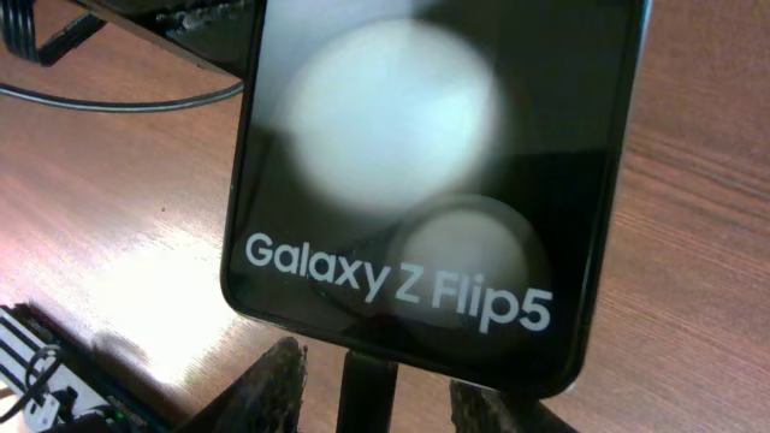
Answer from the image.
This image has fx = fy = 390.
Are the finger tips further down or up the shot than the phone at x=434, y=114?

down

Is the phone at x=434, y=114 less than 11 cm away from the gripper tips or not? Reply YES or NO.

YES

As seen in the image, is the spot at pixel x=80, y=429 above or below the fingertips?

below

